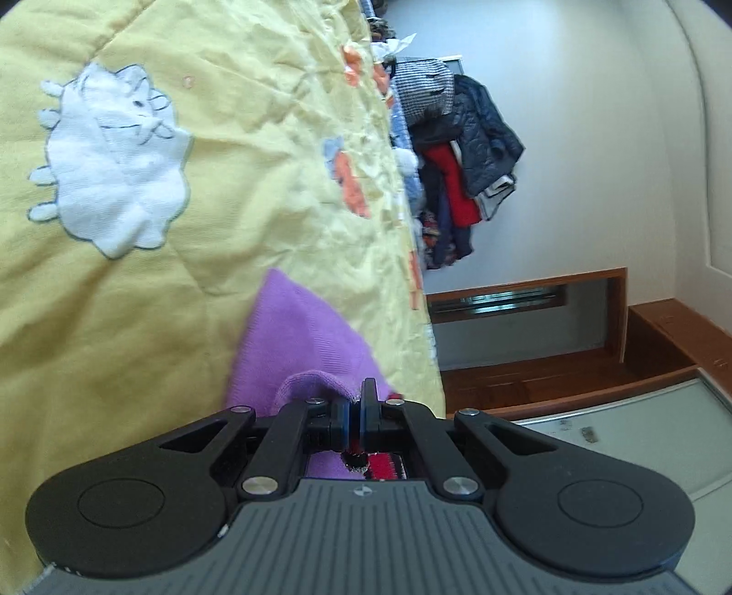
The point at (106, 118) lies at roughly 0.070m from the camera.
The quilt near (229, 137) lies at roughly 0.131m from the camera.
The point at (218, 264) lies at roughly 0.124m from the camera.
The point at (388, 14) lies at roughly 1.878m from the camera.
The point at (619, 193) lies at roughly 1.939m from the camera.
